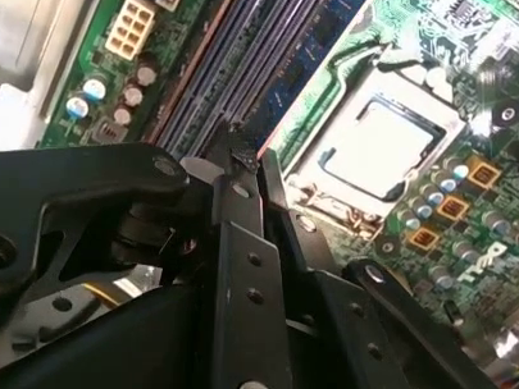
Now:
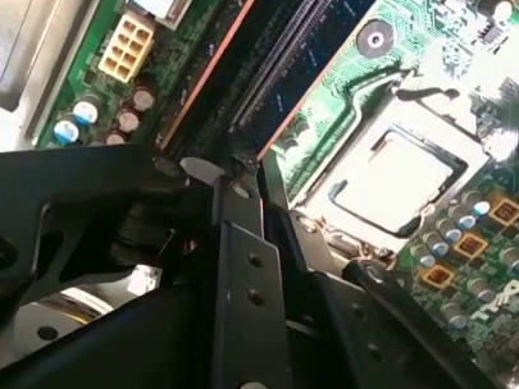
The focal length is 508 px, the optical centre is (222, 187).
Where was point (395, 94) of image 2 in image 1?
[376, 66]
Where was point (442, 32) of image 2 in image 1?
[417, 8]
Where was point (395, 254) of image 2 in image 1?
[383, 218]
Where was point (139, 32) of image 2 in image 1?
[141, 13]
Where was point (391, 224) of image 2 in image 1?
[378, 189]
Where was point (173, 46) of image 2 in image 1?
[172, 27]
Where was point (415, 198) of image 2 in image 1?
[399, 164]
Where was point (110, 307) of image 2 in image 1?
hidden
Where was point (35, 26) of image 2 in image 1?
[47, 11]
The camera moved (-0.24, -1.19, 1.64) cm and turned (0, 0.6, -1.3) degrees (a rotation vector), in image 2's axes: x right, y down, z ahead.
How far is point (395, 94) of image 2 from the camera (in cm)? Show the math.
In image 1: (376, 66)
Lens distortion: small
With the camera's turn undone = (376, 66) rotated by (0, -0.6, 1.3) degrees = (373, 70)
Parallax in y = 70 - 94 = -24 px
Pixels from centre = 70 - 187 = -117 px
Depth = (focal length * move down - pixels from centre * move ahead) / parallax = (508 * (-1.19) - (-117) * 1.64) / (-24) = (-604.52 - (-191.88)) / (-24) = -412.64 / (-24) = 17.2 cm
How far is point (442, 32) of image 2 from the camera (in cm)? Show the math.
In image 1: (417, 8)
Lens distortion: small
With the camera's turn undone = (417, 8) rotated by (0, -0.6, 1.3) degrees = (415, 13)
Parallax in x = 415 - 442 = -27 px
Pixels from centre = 415 - 222 = 193 px
Depth = (focal length * move right - pixels from centre * move ahead) / parallax = (508 * (-0.24) - 193 * 1.64) / (-27) = (-121.92 - 316.52) / (-27) = -438.44 / (-27) = 16.2 cm
